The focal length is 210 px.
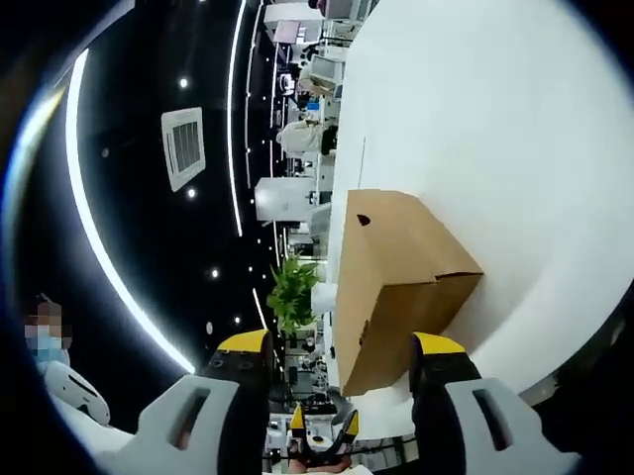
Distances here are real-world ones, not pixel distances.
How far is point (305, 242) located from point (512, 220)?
610.9cm

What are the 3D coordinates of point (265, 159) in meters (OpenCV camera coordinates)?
(-2.069, -2.500, 5.741)

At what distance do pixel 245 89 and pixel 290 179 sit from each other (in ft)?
9.60

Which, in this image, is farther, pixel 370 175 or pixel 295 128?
pixel 295 128

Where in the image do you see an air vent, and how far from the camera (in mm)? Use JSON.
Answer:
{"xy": [182, 146], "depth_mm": 1840}

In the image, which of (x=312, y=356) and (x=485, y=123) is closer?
(x=485, y=123)

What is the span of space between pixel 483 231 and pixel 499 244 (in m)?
0.02

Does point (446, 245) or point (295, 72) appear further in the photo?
point (295, 72)

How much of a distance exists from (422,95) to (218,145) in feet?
13.41

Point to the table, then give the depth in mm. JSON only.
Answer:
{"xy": [494, 129], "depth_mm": 113}

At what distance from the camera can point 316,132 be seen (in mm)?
2459

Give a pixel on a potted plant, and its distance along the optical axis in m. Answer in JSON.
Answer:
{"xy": [292, 292], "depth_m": 0.871}

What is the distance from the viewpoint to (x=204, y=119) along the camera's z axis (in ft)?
8.18

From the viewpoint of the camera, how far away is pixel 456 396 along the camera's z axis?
4.6cm

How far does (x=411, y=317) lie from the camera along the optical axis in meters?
0.16

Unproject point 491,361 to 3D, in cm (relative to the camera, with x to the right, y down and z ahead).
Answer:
(13.2, 10.0, 11.5)

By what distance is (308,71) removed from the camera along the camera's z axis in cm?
190.1

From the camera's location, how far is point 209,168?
9.851 feet

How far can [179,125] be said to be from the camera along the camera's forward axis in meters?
1.66

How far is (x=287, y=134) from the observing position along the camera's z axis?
2440 millimetres
